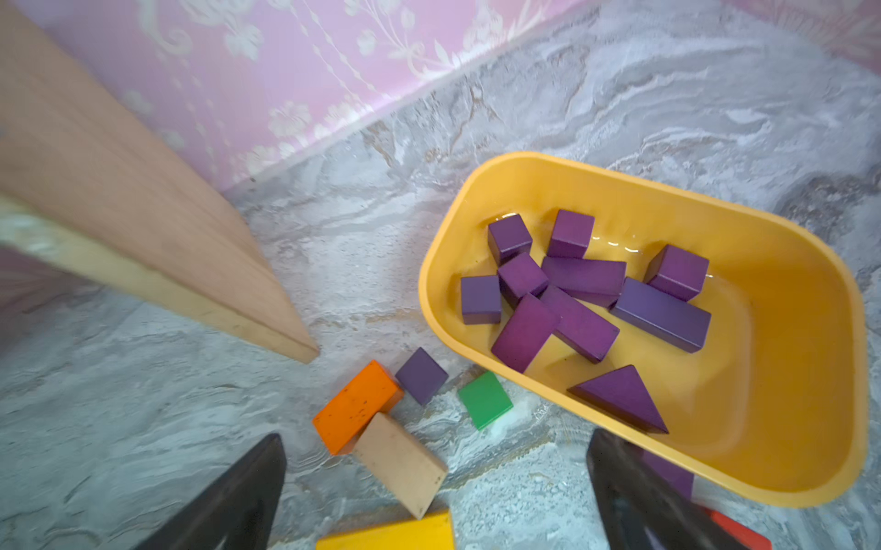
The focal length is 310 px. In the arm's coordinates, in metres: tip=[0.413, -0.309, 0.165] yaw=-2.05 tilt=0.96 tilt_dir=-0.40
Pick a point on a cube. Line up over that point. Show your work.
Cube: pixel (421, 376)
Spot straight below the gripper: (459, 444)
Gap right in the image ≈ -0.027 m
Gap up in the image ≈ 0.043 m
Image right, in the arm's axes = (cos(yaw), sin(yaw)) = (cos(-2.05), sin(-2.05)) = (-0.461, -0.887)
Image up, in the arm's axes = (-sin(yaw), cos(yaw)) = (0.887, -0.461)
Move = gap right × image right + gap up × image up = -0.027 × (-0.461, -0.887) + 0.043 × (0.887, -0.461) = (0.051, 0.004) m
Target = tip + move = (0.413, -0.309) + (0.051, 0.004) = (0.464, -0.305) m
Distance to move = √(0.051² + 0.004²) = 0.051 m
Already lined up (within 0.02 m)? 0.051 ≥ 0.02, so no
